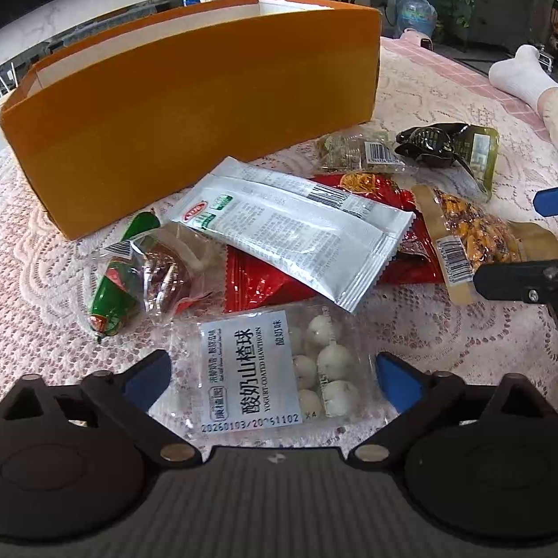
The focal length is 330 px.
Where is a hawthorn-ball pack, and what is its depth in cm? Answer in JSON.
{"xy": [274, 372], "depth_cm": 13.6}
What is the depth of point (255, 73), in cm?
19.5
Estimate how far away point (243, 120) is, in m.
0.219
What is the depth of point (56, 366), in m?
0.158
